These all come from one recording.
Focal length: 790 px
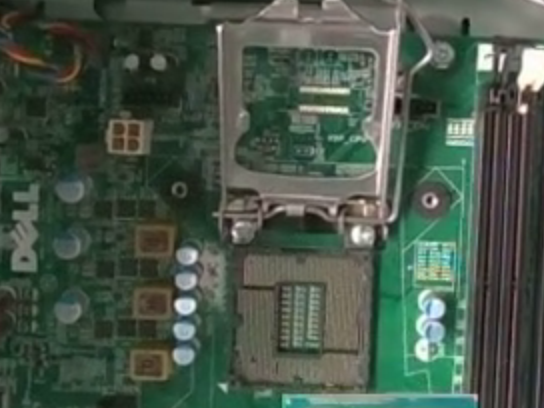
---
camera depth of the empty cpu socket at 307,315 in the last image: 23.8 cm
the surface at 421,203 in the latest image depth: 23.6 cm
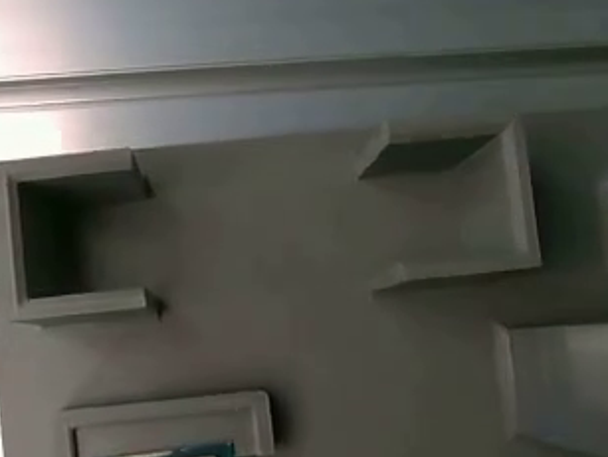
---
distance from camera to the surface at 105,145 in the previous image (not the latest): 23.9 cm
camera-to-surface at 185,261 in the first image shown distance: 23.6 cm
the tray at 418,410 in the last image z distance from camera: 22.2 cm
